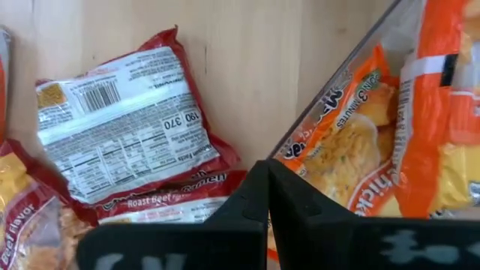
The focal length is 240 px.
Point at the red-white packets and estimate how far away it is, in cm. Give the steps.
Location: (127, 135)
Edge pixels: (51, 159), (199, 98)
Size in the image = √((199 - 51)² + (159 - 98)²) = 160 px
Actual size ≈ 10.6 cm
Depth = focal length · actual size / size in the image = 240 · 10.6 / 160 = 15.9 cm
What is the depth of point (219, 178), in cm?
16.6
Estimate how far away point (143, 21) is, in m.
0.184
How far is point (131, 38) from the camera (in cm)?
18.7
